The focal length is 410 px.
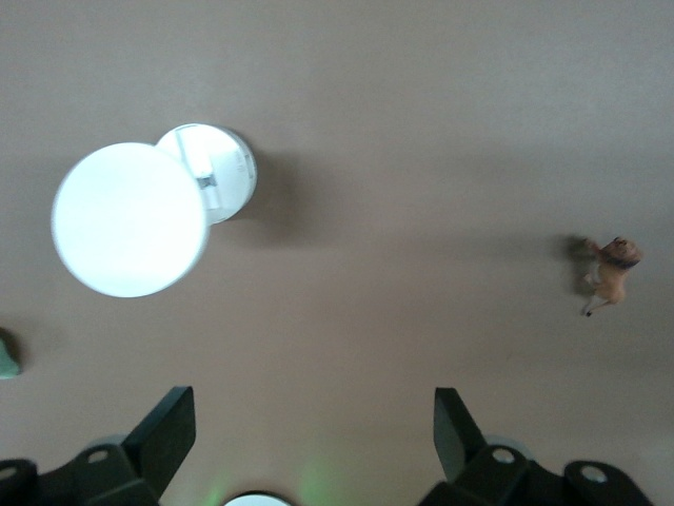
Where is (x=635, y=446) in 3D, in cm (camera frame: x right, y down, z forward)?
(46.5, 29.8, 63.8)

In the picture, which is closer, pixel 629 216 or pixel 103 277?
pixel 103 277

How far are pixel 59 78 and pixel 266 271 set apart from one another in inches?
13.16

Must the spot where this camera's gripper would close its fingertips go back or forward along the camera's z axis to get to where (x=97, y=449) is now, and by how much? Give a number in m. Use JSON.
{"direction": "back", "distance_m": 0.059}

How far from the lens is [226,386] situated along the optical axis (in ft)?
1.993

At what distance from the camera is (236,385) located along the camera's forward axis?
0.607m

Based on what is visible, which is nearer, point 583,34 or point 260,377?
point 583,34

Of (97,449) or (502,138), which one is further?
(502,138)

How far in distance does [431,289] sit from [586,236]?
0.701 feet

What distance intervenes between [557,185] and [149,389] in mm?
641

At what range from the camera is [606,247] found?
503 millimetres

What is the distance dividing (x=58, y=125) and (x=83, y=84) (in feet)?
0.201

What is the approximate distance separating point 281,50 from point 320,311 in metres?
0.331

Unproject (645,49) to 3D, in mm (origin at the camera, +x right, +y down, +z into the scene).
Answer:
(349, -238, 464)

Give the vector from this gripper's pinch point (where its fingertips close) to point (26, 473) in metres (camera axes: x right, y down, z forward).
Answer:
(-0.064, -0.011, -0.068)

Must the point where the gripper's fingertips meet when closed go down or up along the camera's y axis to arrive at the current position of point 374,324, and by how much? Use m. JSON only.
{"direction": "down", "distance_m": 0.031}

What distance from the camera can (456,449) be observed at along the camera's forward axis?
121 mm

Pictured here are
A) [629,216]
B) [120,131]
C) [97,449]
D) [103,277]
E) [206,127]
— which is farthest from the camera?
[629,216]

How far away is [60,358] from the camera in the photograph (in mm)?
596

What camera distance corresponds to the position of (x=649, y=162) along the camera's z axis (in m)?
0.505

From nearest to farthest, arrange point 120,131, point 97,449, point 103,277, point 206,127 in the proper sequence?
point 97,449 < point 103,277 < point 206,127 < point 120,131

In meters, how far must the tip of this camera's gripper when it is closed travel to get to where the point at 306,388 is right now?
0.464

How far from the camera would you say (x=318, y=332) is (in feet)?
1.899

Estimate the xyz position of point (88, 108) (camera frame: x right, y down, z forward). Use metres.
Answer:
(-0.302, -0.179, 0.486)

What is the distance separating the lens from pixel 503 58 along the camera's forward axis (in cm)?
46.8

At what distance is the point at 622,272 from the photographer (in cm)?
49.1

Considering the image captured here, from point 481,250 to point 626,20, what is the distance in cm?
30.1
